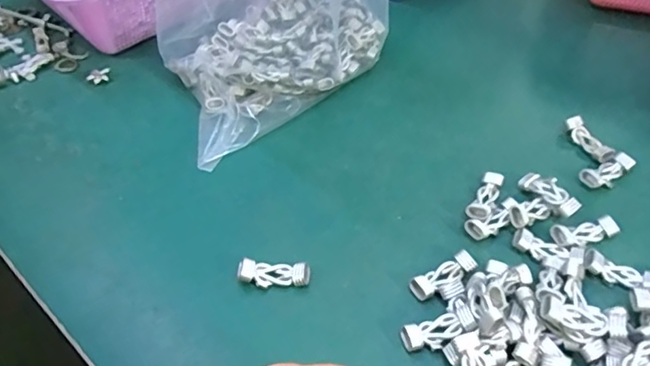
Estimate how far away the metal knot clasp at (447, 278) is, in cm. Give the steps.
Edges: (415, 297), (476, 262)
Real size ~ 4.5 cm
Apparent size = sqrt((476 - 415)**2 + (297 - 262)**2) = 70 px
Focal length ~ 540 px
Depth = focal length * real size / apparent size = 540 * 4.5 / 70 = 34.7 cm
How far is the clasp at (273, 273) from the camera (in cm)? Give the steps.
Edges: (236, 271), (310, 277)
Real size ~ 4.7 cm
Apparent size = sqrt((310 - 236)**2 + (277 - 271)**2) = 74 px
Depth = focal length * real size / apparent size = 540 * 4.7 / 74 = 34.3 cm
